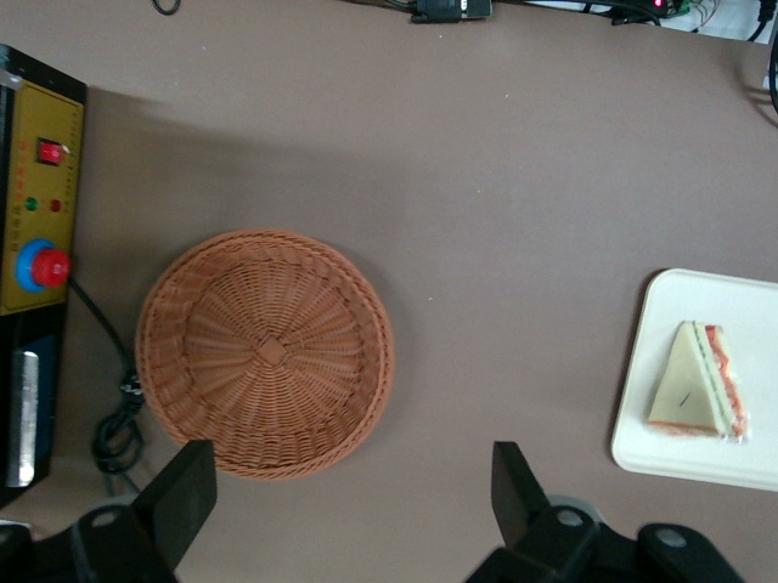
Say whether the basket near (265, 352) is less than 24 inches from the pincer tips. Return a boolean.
True
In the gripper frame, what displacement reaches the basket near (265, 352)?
5.5 inches to the left; 3.2 inches down; 15.9 inches forward
